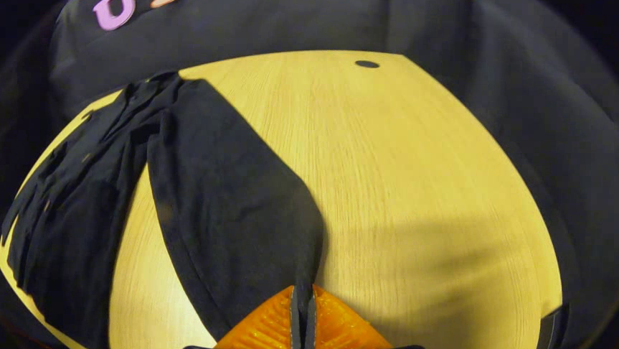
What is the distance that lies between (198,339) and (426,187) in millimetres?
250

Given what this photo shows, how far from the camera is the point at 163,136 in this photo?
25.7 cm

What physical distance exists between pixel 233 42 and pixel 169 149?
1.995 ft

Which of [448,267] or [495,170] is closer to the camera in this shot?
[448,267]

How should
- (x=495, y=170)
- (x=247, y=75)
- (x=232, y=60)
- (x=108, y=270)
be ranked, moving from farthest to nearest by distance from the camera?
(x=232, y=60) > (x=247, y=75) > (x=495, y=170) > (x=108, y=270)

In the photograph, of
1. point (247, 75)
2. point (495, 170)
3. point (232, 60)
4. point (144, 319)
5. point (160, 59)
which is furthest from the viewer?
point (160, 59)

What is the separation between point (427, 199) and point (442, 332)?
13.5 cm

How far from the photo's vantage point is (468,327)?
114mm

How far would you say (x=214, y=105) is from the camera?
32.3cm

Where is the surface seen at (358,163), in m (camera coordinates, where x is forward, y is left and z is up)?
(0.237, -0.050, 0.014)

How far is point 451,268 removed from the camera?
15.3cm

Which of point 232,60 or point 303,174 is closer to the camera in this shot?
point 303,174

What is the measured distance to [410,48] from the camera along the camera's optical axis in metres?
0.570

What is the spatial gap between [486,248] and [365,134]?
0.629 ft

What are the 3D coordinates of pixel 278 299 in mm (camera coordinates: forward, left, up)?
(113, 17, -78)

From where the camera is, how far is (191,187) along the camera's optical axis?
0.210 metres

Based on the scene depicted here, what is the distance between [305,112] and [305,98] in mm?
51

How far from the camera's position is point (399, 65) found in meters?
0.492

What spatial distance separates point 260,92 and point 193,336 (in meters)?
0.379

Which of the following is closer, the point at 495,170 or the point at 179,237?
the point at 179,237

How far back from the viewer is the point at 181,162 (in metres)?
0.237

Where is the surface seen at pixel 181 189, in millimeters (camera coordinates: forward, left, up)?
(210, 126, -12)

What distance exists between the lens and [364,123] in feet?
0.959
